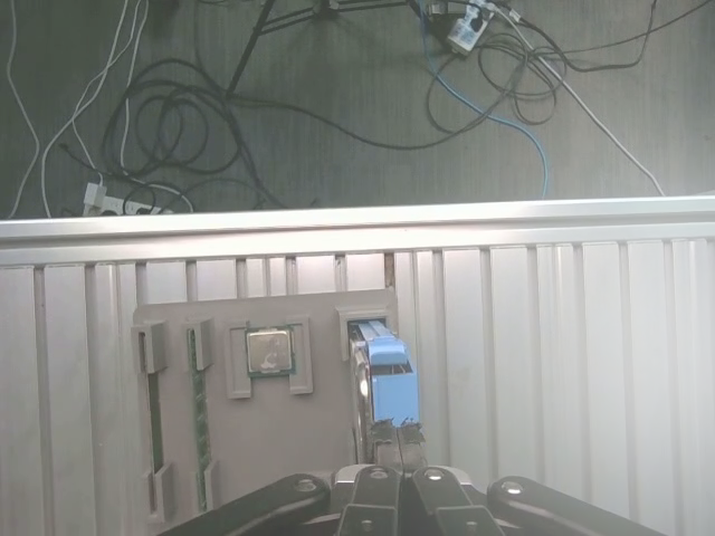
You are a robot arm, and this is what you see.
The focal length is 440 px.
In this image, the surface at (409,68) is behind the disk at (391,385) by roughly 100.3 cm.
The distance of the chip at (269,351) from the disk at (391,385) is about 15.7 cm.
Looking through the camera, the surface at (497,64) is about 121.9 cm away.
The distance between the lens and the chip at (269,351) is 33.2 cm.
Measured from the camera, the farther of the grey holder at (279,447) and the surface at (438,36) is the surface at (438,36).
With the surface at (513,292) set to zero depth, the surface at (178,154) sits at 81.1 cm.
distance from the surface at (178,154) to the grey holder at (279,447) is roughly 103.4 cm
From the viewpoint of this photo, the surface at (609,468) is 36.6 cm away.
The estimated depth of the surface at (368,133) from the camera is 119.6 cm.
